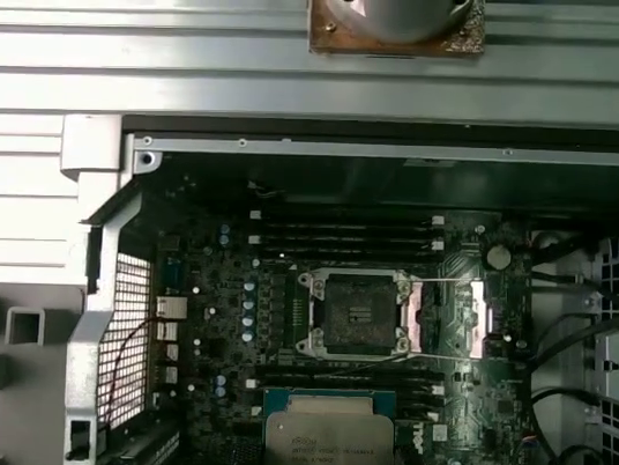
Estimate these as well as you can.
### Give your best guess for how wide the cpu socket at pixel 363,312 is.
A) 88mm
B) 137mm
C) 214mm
A) 88mm

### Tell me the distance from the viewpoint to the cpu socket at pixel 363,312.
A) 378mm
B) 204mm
A) 378mm

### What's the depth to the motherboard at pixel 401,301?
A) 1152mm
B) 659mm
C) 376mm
C) 376mm

